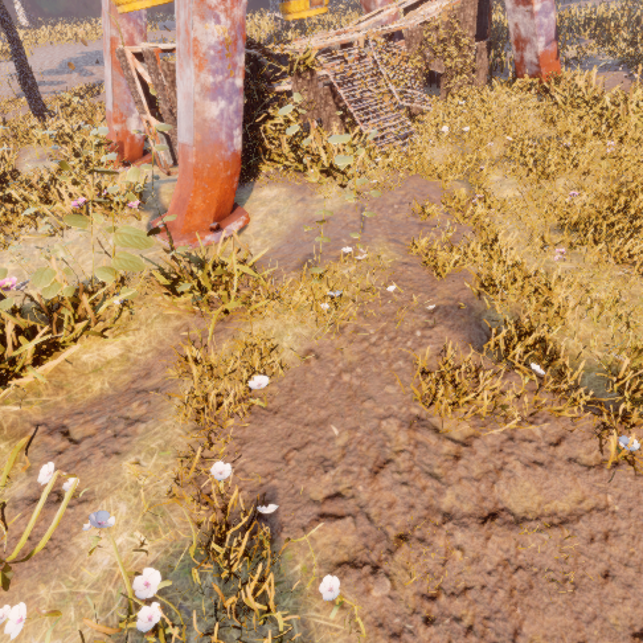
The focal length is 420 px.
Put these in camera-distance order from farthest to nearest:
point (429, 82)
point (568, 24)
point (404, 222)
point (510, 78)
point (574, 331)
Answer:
point (568, 24), point (429, 82), point (510, 78), point (404, 222), point (574, 331)

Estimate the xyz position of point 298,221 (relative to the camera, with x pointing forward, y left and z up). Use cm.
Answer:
(1082, 60, 261)

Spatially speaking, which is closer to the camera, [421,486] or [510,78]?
[421,486]

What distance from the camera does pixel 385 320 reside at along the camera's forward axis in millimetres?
6987

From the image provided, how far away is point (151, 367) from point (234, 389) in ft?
7.59

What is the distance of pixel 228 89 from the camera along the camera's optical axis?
9.51m

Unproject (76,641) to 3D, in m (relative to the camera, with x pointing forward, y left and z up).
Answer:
(3.88, 2.16, -2.79)

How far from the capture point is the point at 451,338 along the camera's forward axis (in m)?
6.58

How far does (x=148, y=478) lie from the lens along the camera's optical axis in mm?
5049

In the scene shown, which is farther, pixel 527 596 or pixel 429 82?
pixel 429 82

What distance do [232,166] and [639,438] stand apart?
31.3ft

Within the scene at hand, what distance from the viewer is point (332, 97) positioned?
46.5 feet

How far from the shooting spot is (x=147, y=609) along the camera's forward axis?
3.70m

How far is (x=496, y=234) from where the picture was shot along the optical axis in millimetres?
8441

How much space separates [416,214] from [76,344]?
7.86 m

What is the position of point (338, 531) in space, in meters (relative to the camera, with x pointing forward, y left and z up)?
(4.53, -0.17, -2.16)

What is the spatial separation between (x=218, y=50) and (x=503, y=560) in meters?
10.4

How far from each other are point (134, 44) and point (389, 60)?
904 cm

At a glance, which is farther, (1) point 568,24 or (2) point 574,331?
(1) point 568,24

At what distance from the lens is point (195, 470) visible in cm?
516

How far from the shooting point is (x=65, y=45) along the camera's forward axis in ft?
136

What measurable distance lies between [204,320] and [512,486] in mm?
5454

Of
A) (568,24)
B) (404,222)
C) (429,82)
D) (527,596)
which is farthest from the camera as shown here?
(568,24)
